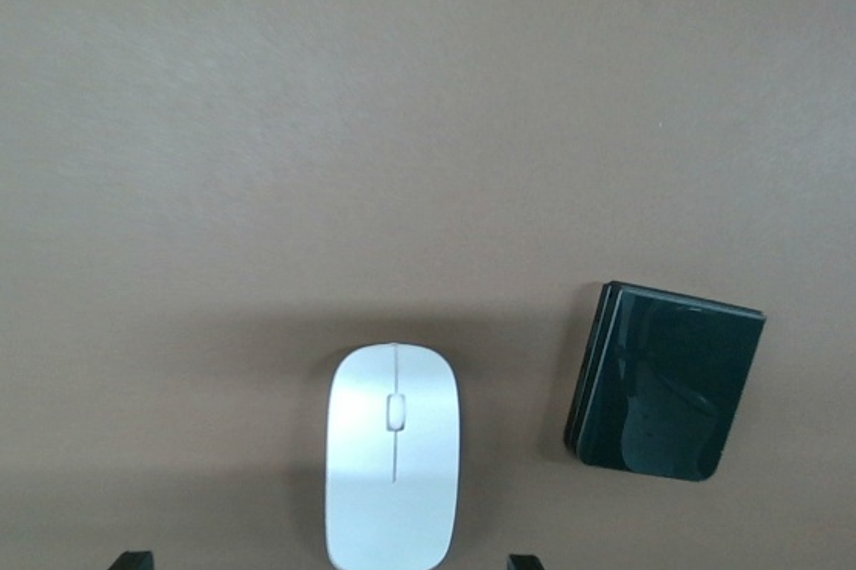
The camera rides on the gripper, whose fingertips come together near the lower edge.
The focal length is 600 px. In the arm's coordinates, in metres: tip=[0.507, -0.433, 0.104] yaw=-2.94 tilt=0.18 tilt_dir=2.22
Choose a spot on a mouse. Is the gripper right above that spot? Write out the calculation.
Mouse: pixel (392, 409)
Where the gripper would land: (327, 437)
Gap right in the image: about 0.028 m
Gap up in the image: about 0.011 m
Image right, in the arm's axes = (cos(yaw), sin(yaw)) = (cos(-2.94), sin(-2.94)) = (-0.980, -0.200)
Image up, in the arm's axes = (-sin(yaw), cos(yaw)) = (0.200, -0.980)
Move = gap right * image right + gap up * image up = 0.028 * (-0.980, -0.200) + 0.011 * (0.200, -0.980) = (-0.025, -0.016) m
New position = tip + move = (0.507, -0.433) + (-0.025, -0.016) = (0.482, -0.449) m
Distance to move = sqrt((-0.025)^2 + (-0.016)^2) = 0.030 m
Lined up (within 0.02 m)? 0.030 >= 0.02, so no
